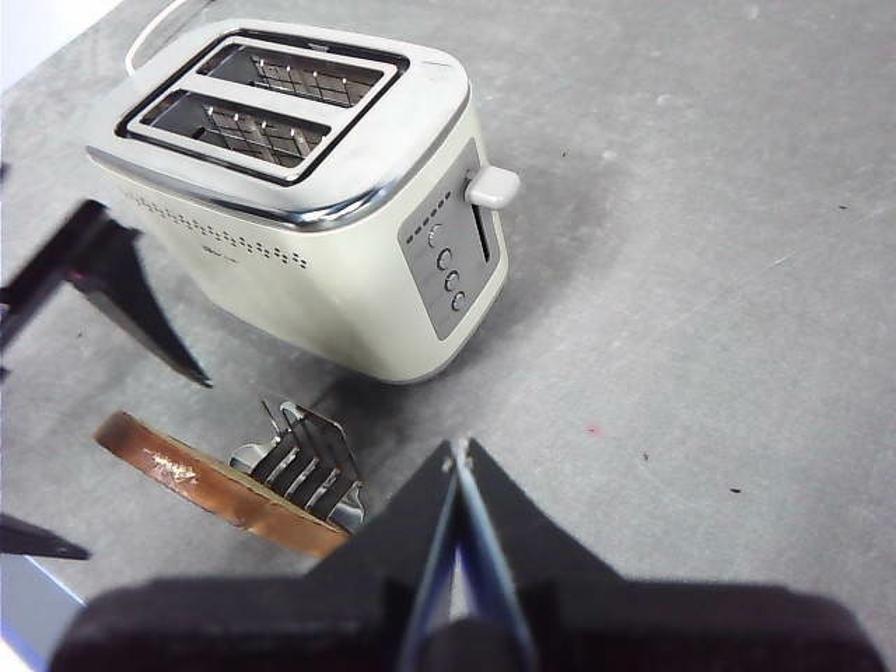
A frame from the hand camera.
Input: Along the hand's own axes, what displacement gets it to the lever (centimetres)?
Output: Right: 2.0 cm / up: 2.0 cm / forward: 26.6 cm.
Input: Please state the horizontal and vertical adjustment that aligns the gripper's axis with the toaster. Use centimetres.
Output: Left: 7.9 cm / up: 2.6 cm.
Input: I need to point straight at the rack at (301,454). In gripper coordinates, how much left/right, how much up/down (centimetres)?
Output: Left: 10.9 cm / down: 16.2 cm.
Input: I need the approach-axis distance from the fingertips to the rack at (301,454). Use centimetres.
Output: 27.1 cm.
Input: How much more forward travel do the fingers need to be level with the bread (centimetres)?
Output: 13.3 cm.
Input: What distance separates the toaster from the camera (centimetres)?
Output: 32.5 cm.
